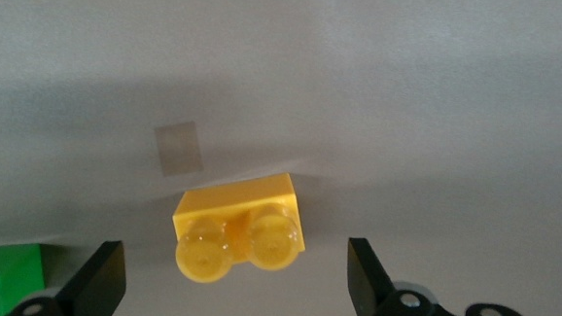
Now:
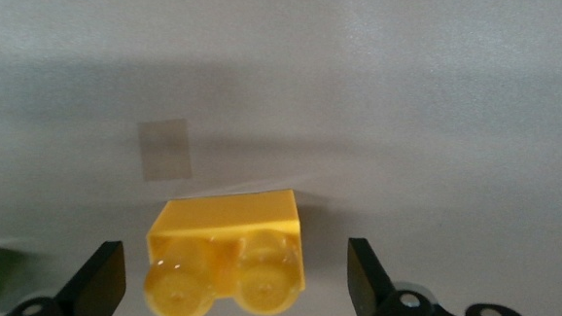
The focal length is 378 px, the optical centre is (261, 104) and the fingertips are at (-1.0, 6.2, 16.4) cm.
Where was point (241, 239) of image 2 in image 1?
[249, 212]
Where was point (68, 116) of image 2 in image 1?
[95, 127]
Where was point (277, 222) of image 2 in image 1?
[277, 197]
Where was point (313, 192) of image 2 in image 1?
[306, 173]
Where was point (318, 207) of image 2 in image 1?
[311, 185]
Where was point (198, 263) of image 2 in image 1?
[217, 233]
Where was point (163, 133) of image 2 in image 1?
[176, 135]
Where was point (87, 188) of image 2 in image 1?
[115, 186]
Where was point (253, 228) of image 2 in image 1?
[258, 204]
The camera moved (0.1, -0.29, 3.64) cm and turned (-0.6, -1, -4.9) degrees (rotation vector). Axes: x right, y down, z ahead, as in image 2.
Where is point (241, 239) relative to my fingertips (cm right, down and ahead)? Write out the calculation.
In image 1: (249, 212)
Lens distortion: small
Without the rotation = (249, 212) rotated by (0.6, 1, 4.9) degrees = (247, 207)
Disparity in y = 207 − 239 = -32 px
Pixels from centre = 207 − 104 = 103 px
Depth = (focal length × move down − pixels from centre × move ahead) / disparity = (378 × (-0.29) − 103 × 3.64) / (-32) = (-109.62 − 374.92) / (-32) = -484.54 / (-32) = 15.1 cm
Right of the camera = (x − centre x) × depth / focal length = (241 − 261) × 15.1 / 378 = -0.8 cm
Down from the camera = (y − centre y) × depth / focal length = (239 − 104) × 15.1 / 378 = 5.4 cm
Offset = (right, down, depth) − fingertips = (-0.8, 5.4, 15.1) − (-1.0, 6.2, 16.4) = (0.2, -0.8, -1.3) cm
Between the fingers? yes
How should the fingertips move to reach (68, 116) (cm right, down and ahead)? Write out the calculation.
In image 1: (95, 127)
Lens distortion: small
Without the rotation = (95, 127) rotated by (0.6, 1, 4.9) degrees = (102, 109)
Disparity in x = 102 − 68 = 34 px
Pixels from centre = 102 − 261 = -159 px
Depth = (focal length × move right − pixels from centre × move ahead) / disparity = (378 × 0.1 − (-159) × 3.64) / 34 = (37.8 − (-578.76)) / 34 = 616.56 / 34 = 18.1 cm
Right of the camera = (x − centre x) × depth / focal length = (68 − 261) × 18.1 / 378 = -9.2 cm
Down from the camera = (y − centre y) × depth / focal length = (116 − 104) × 18.1 / 378 = 0.6 cm
Offset = (right, down, depth) − fingertips = (-9.2, 0.6, 18.1) − (-1.0, 6.2, 16.4) = (-8.2, -5.6, 1.7) cm
Between the fingers? no
